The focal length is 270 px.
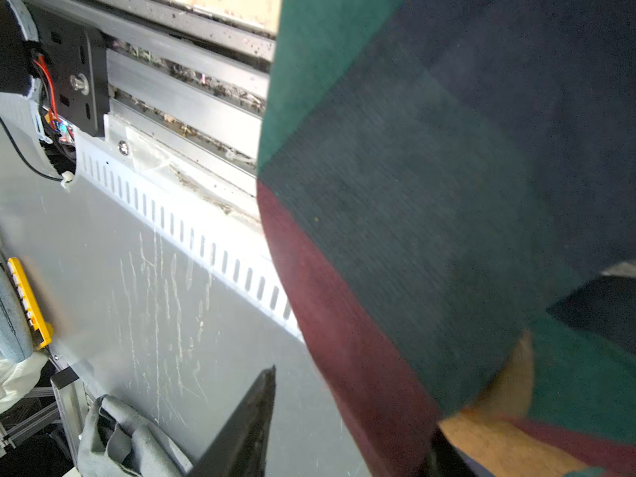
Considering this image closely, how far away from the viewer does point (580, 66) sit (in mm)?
70

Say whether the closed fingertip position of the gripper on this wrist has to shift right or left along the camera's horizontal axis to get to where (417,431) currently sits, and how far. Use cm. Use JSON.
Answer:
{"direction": "right", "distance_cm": 2.2}

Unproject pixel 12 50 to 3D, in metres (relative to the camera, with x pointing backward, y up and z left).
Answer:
(-0.202, 0.127, 0.220)

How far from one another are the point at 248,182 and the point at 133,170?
0.12 m

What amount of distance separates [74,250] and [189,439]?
0.24 m

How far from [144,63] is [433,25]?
181mm

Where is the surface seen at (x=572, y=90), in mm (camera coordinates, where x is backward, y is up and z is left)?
(-72, 39, -72)

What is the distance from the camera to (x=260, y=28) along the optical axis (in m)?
0.12

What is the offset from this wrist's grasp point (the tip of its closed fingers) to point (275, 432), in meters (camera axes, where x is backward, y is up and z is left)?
(-0.115, -0.090, 0.036)

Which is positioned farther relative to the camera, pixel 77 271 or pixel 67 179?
pixel 77 271

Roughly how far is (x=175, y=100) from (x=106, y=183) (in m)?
0.12

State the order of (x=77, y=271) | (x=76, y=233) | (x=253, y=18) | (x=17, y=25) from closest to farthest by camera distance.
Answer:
(x=253, y=18), (x=17, y=25), (x=76, y=233), (x=77, y=271)

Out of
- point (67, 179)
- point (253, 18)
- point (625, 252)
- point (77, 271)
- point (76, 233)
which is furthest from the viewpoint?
point (77, 271)

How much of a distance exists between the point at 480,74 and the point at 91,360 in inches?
21.36

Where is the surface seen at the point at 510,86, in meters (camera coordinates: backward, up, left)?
(-0.076, 0.042, -0.057)

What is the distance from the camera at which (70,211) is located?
0.30 meters

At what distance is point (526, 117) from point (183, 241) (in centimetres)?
20.7

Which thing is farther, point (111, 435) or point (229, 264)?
point (111, 435)

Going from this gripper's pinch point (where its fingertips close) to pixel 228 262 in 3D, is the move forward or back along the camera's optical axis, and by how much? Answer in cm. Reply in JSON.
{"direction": "forward", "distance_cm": 8.7}

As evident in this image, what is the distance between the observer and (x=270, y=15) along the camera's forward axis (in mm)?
119

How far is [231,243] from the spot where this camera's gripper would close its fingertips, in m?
0.11

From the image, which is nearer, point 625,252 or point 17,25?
point 625,252

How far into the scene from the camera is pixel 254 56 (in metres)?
0.13

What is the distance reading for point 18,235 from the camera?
1.379 feet

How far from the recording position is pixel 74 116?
0.22 m

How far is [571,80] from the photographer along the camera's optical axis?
7.1 centimetres

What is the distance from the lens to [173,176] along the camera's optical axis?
186 mm
